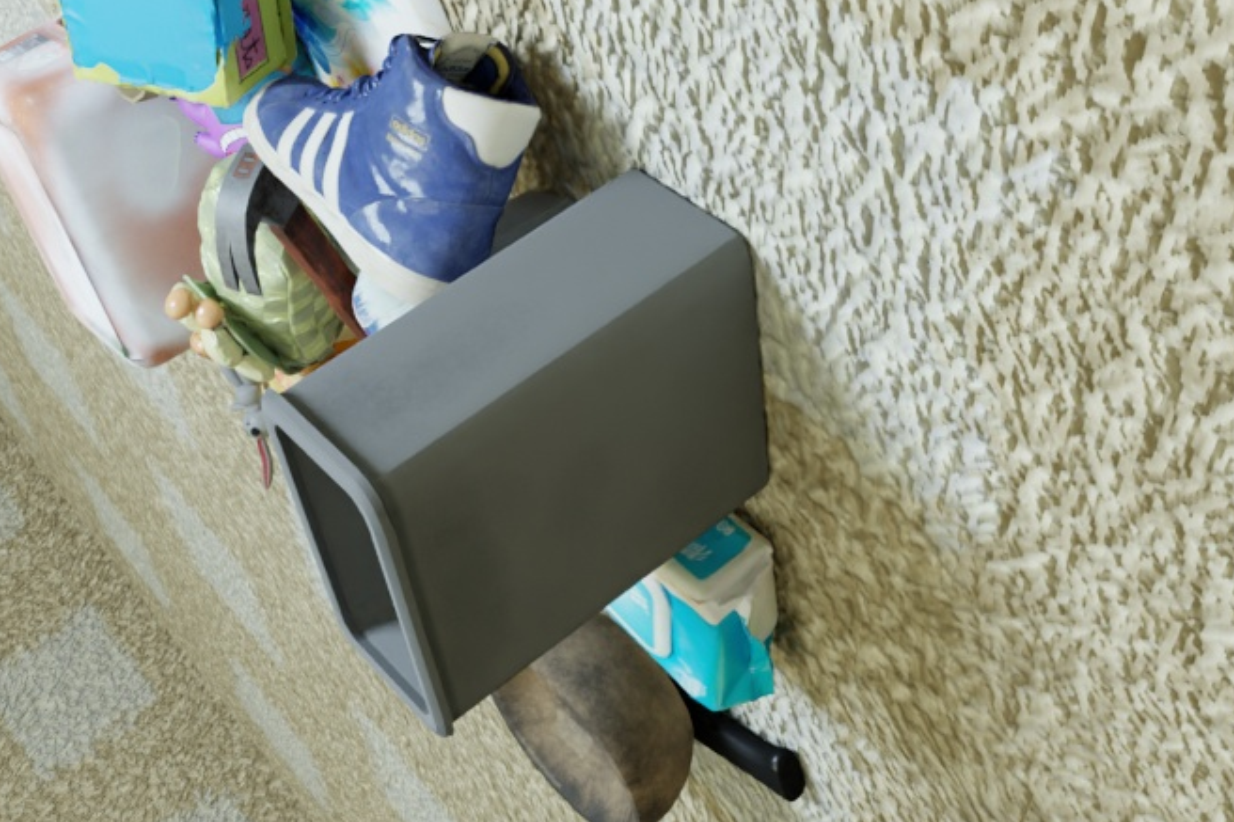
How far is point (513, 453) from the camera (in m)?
0.790
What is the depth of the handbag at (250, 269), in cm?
118.5
